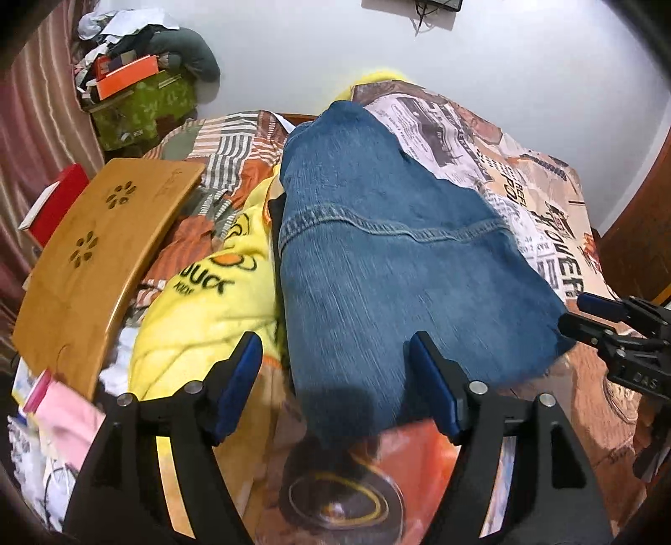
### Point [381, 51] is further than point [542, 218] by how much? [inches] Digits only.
17.5

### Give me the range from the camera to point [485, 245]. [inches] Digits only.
7.3

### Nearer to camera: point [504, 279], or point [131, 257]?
point [504, 279]

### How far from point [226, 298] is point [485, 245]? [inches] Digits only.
8.9

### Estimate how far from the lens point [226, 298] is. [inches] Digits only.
8.4

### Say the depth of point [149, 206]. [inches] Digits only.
13.9

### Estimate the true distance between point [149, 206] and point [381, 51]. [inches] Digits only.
45.6

